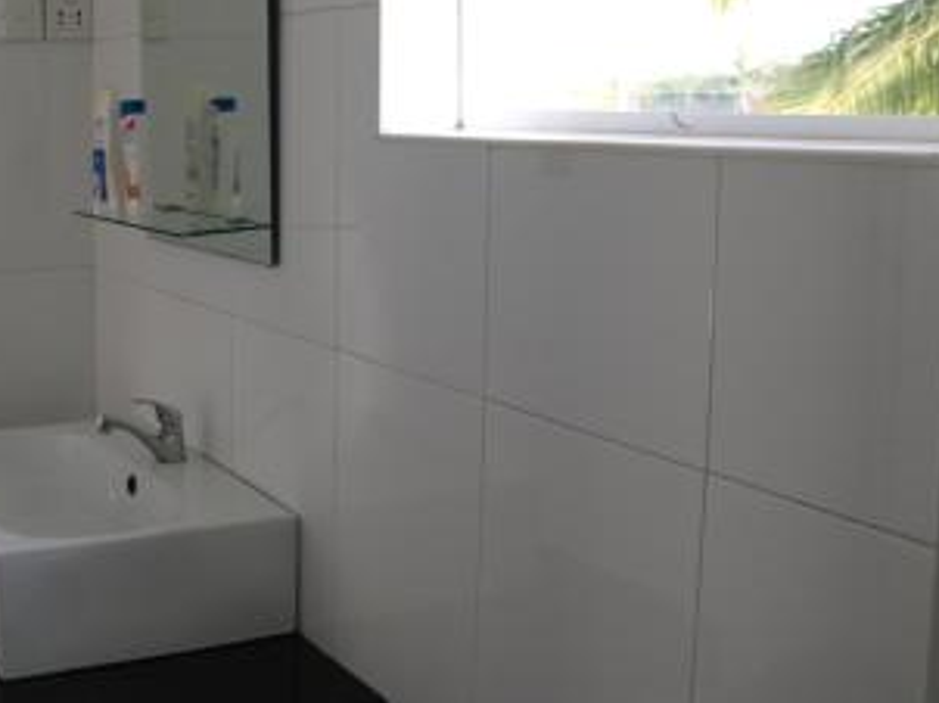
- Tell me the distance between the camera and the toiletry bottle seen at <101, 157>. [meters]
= 3.66
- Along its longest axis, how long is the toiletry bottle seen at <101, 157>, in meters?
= 0.20
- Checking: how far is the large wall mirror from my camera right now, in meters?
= 3.37
